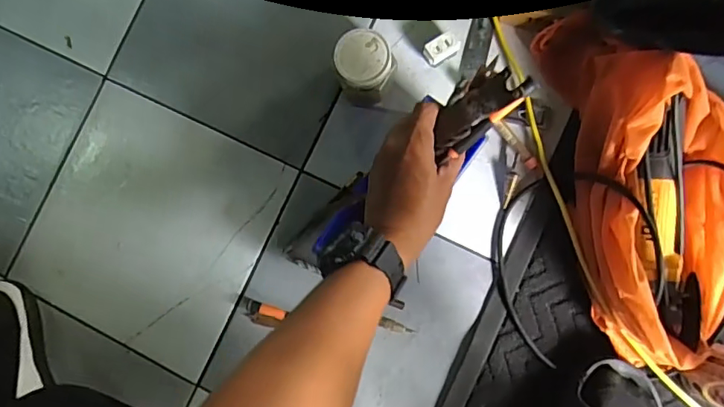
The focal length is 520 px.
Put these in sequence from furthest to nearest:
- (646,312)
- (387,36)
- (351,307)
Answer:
(387,36) > (646,312) > (351,307)

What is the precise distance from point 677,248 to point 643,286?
8.5 cm

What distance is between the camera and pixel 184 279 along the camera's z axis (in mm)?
668

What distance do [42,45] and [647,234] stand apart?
79.1 cm

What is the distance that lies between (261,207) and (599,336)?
43.0 cm

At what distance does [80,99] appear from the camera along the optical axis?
70.5 centimetres

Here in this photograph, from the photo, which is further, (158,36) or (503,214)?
(158,36)

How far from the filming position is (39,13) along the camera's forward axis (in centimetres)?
71.9

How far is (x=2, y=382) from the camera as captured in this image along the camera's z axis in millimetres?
592

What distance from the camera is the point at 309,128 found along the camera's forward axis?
66.6 centimetres

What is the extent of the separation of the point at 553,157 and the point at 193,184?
0.45 metres

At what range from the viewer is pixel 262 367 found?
31.0 cm

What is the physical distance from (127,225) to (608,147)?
23.23 inches

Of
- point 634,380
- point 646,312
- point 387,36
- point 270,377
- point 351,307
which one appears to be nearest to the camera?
point 270,377

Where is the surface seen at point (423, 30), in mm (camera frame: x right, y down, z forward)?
(78, -218, 655)

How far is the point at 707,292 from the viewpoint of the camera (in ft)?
1.80

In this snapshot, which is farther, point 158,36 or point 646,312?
point 158,36

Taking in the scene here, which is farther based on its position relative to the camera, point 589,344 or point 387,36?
point 387,36

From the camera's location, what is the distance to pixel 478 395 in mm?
612

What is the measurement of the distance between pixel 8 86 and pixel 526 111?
69.5 cm

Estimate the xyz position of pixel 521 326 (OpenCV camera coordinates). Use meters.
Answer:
(0.187, 0.145, 0.610)

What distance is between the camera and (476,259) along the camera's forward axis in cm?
62.7

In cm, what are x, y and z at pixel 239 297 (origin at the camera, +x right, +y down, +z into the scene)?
(-15.4, 11.9, 65.4)
